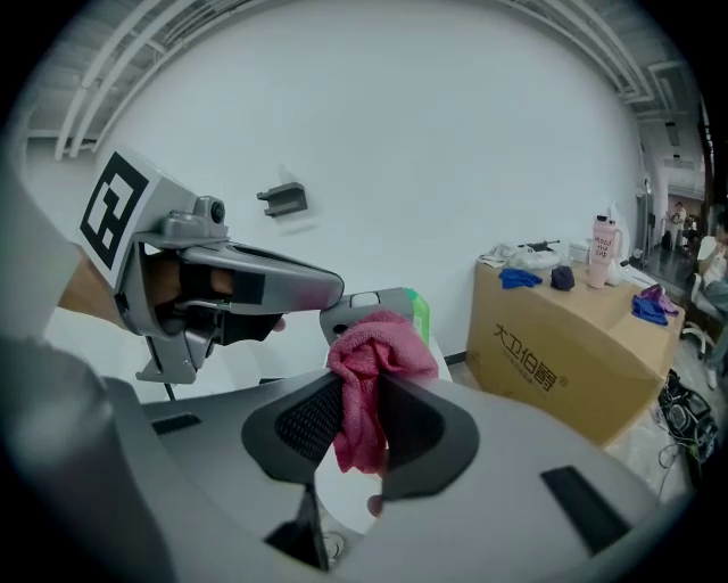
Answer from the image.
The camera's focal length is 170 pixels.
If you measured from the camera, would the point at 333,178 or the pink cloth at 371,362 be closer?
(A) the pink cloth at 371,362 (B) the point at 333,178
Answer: A
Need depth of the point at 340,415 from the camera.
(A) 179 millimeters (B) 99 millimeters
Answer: B
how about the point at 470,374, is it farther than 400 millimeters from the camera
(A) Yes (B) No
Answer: A
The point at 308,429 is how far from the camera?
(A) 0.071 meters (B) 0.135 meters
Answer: A
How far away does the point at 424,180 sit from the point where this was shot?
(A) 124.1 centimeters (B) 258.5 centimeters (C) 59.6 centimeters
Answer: C
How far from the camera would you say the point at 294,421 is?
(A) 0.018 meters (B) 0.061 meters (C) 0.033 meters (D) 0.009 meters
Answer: B
